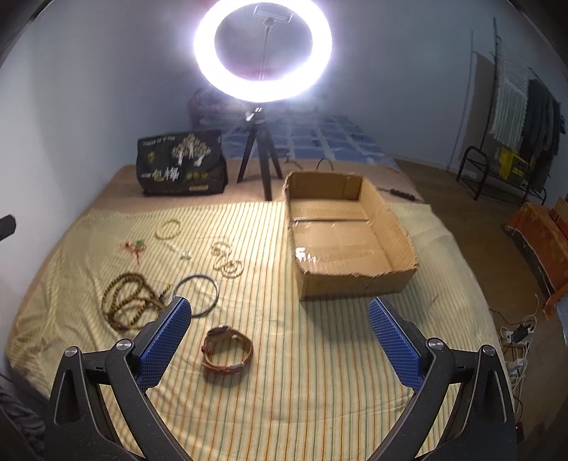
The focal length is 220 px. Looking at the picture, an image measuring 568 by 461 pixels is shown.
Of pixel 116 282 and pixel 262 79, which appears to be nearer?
pixel 116 282

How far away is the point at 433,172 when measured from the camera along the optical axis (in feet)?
4.99

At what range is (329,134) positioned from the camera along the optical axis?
963 mm

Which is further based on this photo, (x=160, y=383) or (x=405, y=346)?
(x=160, y=383)

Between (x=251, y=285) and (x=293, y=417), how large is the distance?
18.6cm

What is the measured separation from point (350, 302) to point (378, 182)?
408mm

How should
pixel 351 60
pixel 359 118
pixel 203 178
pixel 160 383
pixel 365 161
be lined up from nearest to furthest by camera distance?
1. pixel 160 383
2. pixel 203 178
3. pixel 365 161
4. pixel 351 60
5. pixel 359 118

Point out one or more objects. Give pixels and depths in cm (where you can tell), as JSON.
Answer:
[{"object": "floor", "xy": [497, 260]}, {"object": "pale bead string", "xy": [231, 269]}, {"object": "long brown bead necklace", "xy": [127, 300]}, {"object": "pale bead bracelet", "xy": [167, 228]}, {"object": "clothes rack", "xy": [511, 123]}, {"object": "black printed bag", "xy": [181, 162], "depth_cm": 45.2}]

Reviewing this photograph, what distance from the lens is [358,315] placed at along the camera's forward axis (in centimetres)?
26.3

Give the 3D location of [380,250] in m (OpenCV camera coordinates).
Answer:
(0.173, 0.024, 0.345)

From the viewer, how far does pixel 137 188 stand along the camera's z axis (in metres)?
0.53

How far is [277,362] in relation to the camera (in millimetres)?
219

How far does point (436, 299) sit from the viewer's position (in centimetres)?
27.2

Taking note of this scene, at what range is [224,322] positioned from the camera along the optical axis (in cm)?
25.6

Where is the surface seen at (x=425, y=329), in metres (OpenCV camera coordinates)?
(0.203, 0.130, 0.234)

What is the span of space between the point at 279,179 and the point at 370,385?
0.49m

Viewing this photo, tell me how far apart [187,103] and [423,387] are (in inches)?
54.43

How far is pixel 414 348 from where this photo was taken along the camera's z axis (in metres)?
0.06
